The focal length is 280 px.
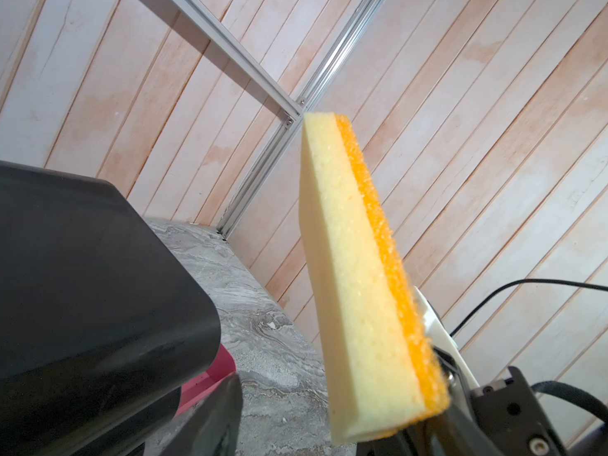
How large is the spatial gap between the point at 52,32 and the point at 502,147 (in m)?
0.773

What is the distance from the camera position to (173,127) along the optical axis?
0.580 m

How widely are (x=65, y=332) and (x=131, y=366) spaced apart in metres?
0.033

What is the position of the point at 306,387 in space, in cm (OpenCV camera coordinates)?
(0.6, 26.6, 49.8)

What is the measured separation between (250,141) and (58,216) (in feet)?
1.916

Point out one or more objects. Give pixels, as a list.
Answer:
- sponge (358, 282)

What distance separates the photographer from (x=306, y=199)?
10.5 centimetres

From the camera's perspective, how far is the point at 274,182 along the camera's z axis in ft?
2.590

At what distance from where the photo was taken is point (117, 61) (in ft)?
1.501

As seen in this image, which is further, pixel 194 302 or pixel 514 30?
pixel 514 30

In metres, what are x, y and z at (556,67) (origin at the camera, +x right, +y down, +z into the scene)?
(0.516, -0.308, 0.523)

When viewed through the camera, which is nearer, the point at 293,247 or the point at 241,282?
the point at 241,282

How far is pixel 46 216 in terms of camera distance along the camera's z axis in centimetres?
18.2

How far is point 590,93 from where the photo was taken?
49.7 cm

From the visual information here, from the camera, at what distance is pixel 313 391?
501 mm

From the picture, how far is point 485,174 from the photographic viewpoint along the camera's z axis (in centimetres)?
56.7

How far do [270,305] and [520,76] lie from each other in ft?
2.336
